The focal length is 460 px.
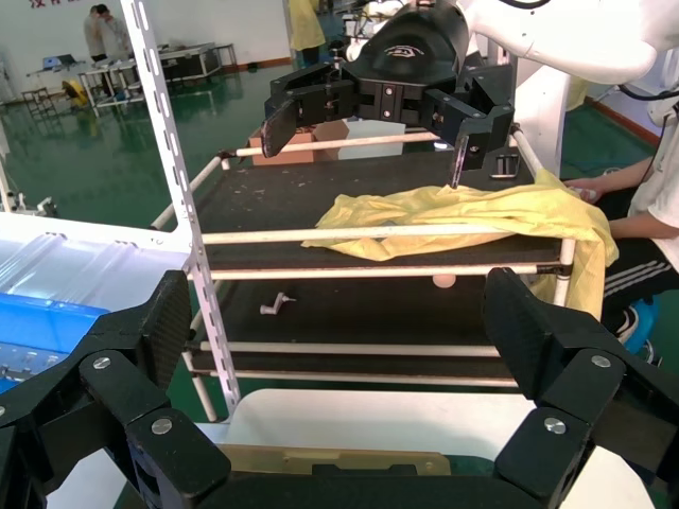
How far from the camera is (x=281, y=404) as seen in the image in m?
0.77

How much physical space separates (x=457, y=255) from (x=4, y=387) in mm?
950

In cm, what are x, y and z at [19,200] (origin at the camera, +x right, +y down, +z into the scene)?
(-257.8, -43.3, 352.9)

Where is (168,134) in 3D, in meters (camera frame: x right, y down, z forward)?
(-0.214, -0.150, 0.562)

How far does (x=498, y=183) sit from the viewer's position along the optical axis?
57.11 inches

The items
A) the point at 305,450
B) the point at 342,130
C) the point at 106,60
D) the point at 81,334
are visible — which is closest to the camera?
the point at 81,334

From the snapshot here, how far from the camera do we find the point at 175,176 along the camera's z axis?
598mm

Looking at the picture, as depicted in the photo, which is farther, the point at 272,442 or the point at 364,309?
the point at 364,309

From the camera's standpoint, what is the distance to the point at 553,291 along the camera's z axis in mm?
1150

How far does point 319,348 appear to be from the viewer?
1.37 metres

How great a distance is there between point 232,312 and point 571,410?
1.50 metres

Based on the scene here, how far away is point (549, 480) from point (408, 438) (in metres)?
0.68

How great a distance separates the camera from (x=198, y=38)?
6.03 m

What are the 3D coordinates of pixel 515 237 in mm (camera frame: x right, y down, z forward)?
(431, -43, 1172)

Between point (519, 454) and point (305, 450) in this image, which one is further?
point (305, 450)

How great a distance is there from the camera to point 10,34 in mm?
5517

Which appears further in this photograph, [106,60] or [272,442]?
[106,60]

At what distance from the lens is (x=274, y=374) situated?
4.338ft

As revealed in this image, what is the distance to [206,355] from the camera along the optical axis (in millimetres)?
1383

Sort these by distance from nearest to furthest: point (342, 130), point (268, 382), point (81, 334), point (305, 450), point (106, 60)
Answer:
point (81, 334) < point (305, 450) < point (268, 382) < point (342, 130) < point (106, 60)

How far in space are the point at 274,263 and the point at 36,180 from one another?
370.1 centimetres

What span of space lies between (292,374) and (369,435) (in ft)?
2.09

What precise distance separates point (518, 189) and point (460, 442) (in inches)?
27.09
